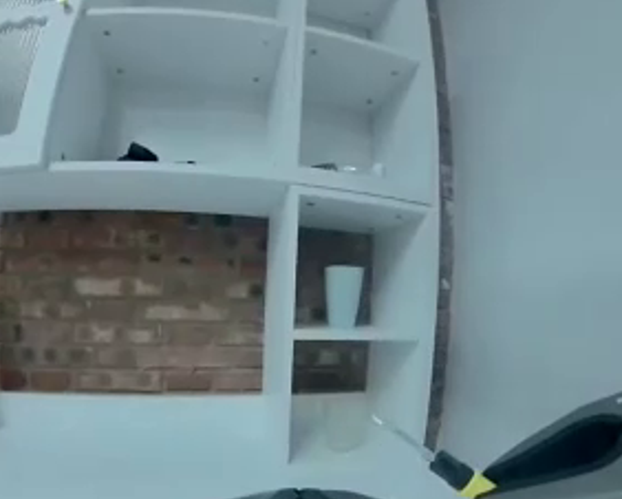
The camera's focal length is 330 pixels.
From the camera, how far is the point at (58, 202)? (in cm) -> 66.0
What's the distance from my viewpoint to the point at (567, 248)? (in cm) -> 71.4
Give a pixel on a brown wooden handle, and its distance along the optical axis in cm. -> Brown wooden handle not found
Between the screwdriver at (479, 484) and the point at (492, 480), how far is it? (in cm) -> 2.1
